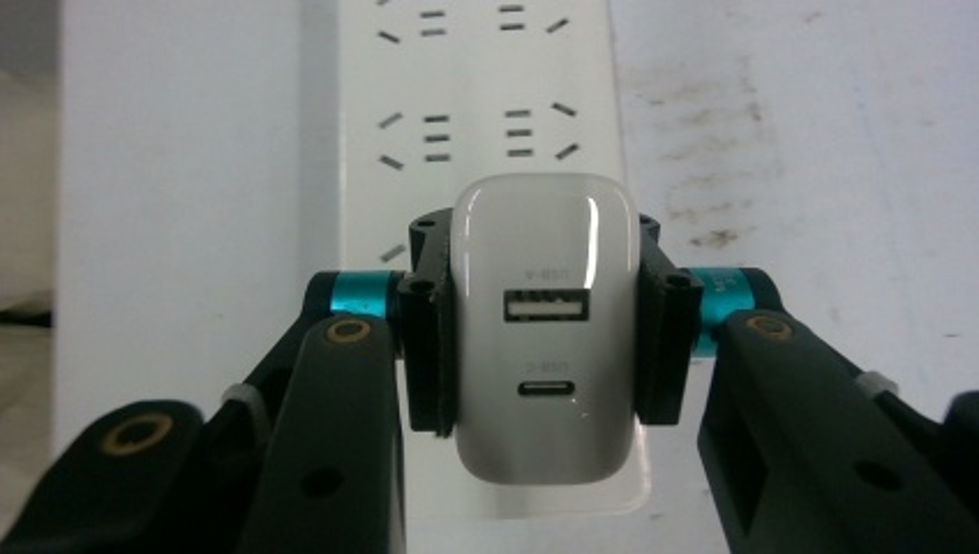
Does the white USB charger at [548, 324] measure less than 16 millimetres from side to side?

no

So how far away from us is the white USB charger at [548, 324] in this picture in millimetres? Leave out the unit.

92

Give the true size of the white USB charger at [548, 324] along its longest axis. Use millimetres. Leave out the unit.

59

